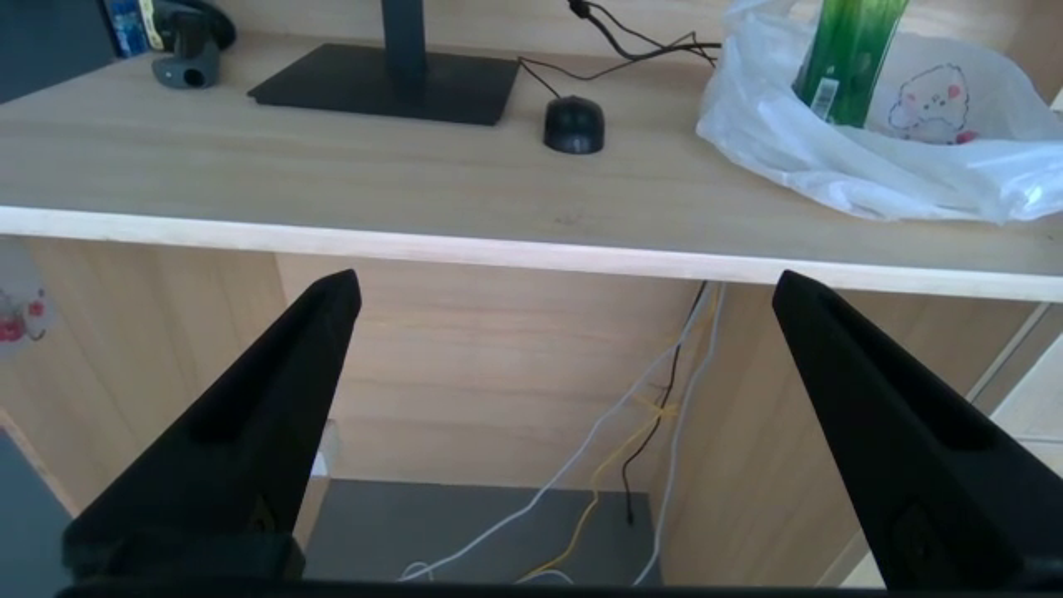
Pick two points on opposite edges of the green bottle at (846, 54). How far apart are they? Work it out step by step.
Real span: about 5.3 cm
Endpoints: (813, 42), (880, 66)
Apparent span = sqrt((880 - 813)^2 + (66 - 42)^2) = 71 px
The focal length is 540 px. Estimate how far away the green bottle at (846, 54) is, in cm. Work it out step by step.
Depth = focal length * real span / apparent span = 540 * 5.3 / 71 = 40.3 cm
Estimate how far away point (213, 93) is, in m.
0.470
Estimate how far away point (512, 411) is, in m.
1.048
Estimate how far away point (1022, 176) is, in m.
0.291
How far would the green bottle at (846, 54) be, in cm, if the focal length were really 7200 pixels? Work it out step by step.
Depth = focal length * real span / apparent span = 7200 * 5.3 / 71 = 537.5 cm
